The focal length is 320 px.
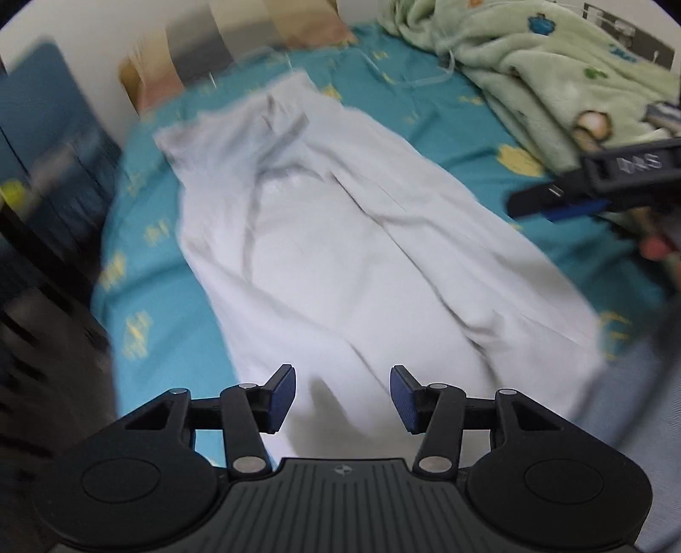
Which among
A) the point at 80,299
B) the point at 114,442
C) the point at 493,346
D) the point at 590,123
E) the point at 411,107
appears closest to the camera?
the point at 114,442

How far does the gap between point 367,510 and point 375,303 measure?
210mm

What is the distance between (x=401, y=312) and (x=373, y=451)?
0.356ft

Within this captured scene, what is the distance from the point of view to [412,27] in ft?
1.997

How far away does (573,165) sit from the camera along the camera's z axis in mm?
291

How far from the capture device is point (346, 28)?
0.756 m

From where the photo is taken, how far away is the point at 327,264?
0.279m

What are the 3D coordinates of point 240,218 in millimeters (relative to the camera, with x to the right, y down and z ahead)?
(-112, -86, 327)

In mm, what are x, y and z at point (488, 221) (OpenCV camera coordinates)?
(137, -71, 272)

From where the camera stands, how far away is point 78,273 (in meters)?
0.652

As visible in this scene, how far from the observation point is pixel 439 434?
72 millimetres

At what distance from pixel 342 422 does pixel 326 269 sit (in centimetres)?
13.1

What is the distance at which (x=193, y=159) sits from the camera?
0.395 m

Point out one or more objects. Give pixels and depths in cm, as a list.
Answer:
- teal bed sheet (141, 272): 31.6 cm
- pale green fleece blanket (553, 68): 26.5 cm
- white shirt (340, 255): 28.3 cm

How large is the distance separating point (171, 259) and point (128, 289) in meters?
0.074

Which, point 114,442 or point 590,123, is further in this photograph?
point 590,123

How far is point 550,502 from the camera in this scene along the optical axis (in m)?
0.042

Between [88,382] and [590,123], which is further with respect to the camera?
[88,382]
